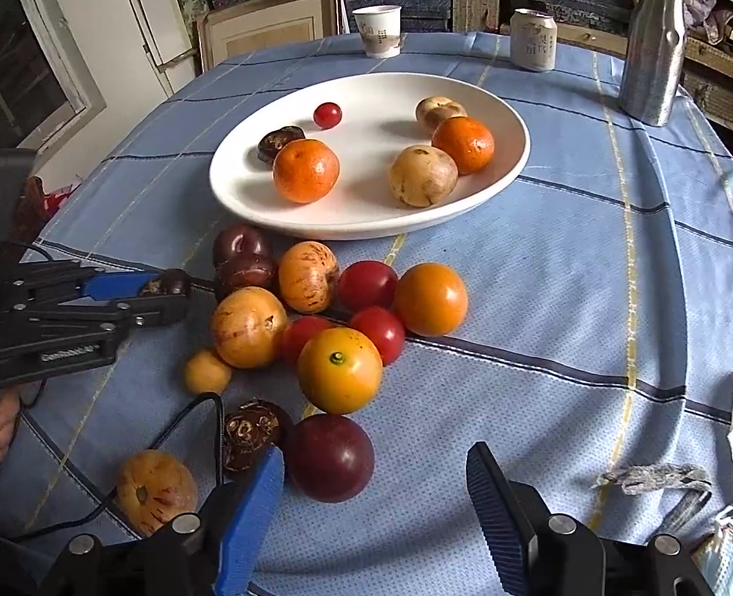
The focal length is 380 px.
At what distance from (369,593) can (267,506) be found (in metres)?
0.084

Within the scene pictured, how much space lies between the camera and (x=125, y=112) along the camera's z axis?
1165mm

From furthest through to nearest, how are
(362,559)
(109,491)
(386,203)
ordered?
1. (386,203)
2. (109,491)
3. (362,559)

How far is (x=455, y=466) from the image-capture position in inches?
6.29

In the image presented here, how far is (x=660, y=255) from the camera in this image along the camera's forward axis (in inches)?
8.31

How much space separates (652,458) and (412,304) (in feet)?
0.476

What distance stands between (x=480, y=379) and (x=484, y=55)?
0.538 m

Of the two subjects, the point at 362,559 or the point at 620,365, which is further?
the point at 620,365

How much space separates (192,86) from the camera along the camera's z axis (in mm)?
587

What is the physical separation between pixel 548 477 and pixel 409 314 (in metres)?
0.103

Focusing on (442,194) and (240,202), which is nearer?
(442,194)

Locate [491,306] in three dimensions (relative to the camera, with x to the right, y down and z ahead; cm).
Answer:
(7.1, 0.3, 21.1)

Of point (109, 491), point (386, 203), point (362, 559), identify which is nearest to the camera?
point (362, 559)

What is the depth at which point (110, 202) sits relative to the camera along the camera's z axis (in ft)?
1.256

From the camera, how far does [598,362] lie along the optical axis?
17.8 centimetres

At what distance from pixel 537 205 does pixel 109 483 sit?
1.142ft

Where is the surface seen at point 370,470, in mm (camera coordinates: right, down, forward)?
(2, 73, 150)

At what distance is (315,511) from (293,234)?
15.7 centimetres

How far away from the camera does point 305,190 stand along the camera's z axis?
256 mm

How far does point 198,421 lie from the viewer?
19.4cm

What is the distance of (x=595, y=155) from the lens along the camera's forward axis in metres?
0.294

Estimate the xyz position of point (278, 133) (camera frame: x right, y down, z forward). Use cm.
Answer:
(-7.7, -14.8, 31.1)
